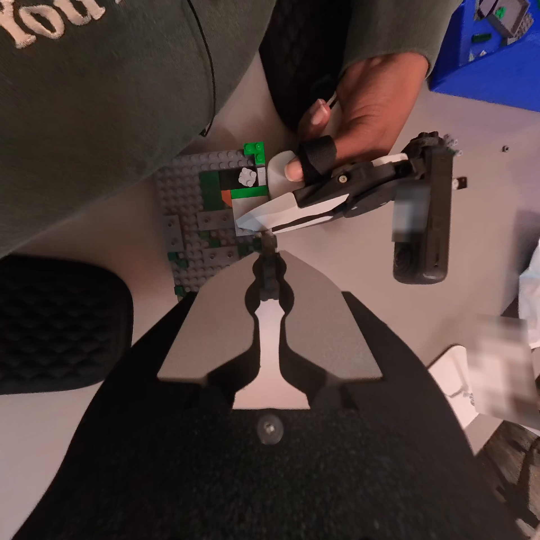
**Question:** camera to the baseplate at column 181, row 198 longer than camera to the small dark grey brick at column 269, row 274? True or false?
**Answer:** true

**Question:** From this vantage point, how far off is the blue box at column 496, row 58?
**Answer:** The depth is 9.2 in.

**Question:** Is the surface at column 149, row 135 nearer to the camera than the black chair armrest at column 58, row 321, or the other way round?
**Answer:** That would be the surface at column 149, row 135.

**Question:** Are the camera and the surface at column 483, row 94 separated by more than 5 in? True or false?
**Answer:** true

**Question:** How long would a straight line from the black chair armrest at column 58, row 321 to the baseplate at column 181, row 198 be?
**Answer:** Straight line: 6.4 in.

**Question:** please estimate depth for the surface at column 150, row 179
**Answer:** 9.1 in, roughly.

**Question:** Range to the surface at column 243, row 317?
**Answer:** Close to 3.3 in.

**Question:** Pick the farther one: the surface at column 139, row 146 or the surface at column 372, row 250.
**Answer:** The surface at column 372, row 250 sits farther back.

